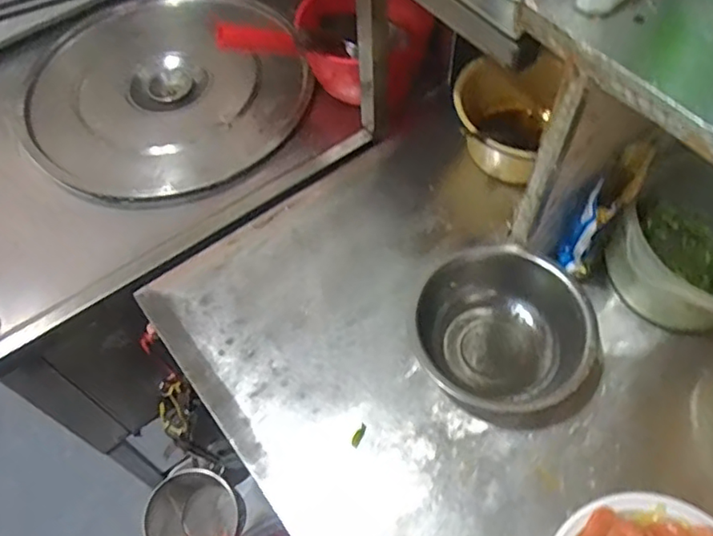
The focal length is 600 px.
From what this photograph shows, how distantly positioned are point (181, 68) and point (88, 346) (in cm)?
40.9

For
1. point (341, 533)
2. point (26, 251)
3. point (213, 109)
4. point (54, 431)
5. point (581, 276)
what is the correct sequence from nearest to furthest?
point (341, 533)
point (581, 276)
point (26, 251)
point (213, 109)
point (54, 431)

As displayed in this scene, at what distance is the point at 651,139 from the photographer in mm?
538

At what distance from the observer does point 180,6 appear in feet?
2.849

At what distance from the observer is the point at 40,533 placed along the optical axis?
144.7 centimetres

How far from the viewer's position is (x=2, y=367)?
64.7 centimetres

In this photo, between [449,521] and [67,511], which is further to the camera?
[67,511]

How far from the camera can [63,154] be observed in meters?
0.797

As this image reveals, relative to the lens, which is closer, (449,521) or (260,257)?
(449,521)

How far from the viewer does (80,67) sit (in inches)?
35.33

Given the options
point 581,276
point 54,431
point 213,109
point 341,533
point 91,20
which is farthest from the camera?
point 54,431

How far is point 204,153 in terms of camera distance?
2.558 ft

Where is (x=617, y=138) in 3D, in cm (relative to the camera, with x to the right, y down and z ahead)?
(21.6, -10.7, 50.3)

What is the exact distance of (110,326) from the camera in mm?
698

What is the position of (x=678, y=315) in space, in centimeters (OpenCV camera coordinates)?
(30.3, 4.5, 56.7)

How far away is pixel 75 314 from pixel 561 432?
51.3 cm

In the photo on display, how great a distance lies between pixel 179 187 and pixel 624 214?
1.715ft

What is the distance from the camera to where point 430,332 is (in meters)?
0.589

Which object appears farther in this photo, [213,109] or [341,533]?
[213,109]

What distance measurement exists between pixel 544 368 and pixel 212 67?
0.603 m

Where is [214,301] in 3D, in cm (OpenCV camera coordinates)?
(-14.7, 3.5, 62.3)

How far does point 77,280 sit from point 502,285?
1.548 feet

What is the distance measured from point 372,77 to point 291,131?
150 millimetres
